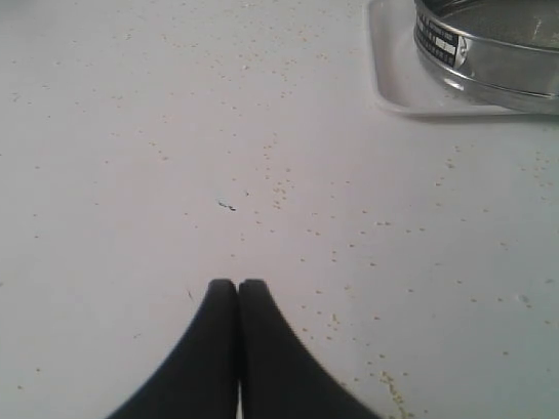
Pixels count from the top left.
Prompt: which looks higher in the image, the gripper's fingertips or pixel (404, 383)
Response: the gripper's fingertips

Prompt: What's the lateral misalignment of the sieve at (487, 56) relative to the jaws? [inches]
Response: 6.7 in right

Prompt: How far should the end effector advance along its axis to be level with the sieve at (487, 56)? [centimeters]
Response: 24.8 cm

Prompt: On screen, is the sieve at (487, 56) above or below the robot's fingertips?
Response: above

